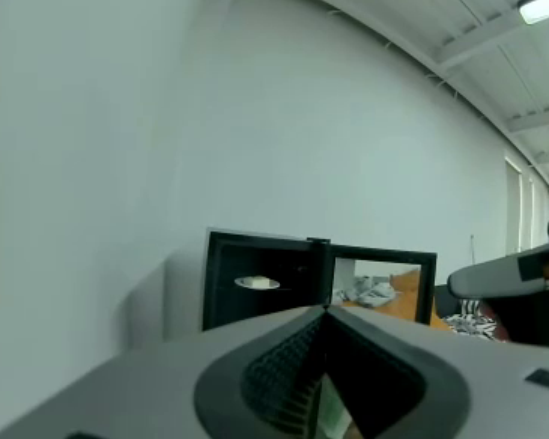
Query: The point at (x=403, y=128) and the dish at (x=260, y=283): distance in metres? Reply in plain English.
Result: They're about 1.63 m apart.
